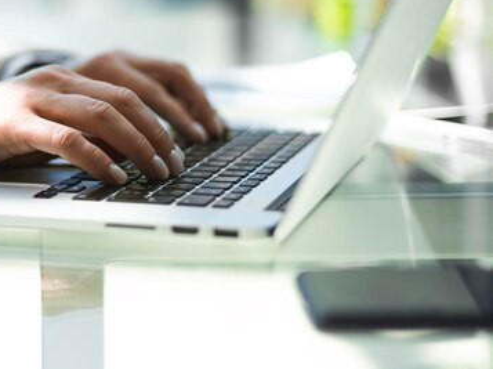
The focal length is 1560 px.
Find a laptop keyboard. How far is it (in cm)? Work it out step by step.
Position in the image: (200, 174)
Edge pixels: (37, 196), (316, 136)
Span in pixels = √((316 - 37)² + (196 - 136)²) = 285 px
Actual span ≈ 15.3 cm
Distance from the camera = focal length · actual span / span in pixels = 1560 · 15.3 / 285 = 83.7 cm
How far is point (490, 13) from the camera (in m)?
1.403
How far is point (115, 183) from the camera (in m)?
0.808
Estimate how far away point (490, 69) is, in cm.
139.1
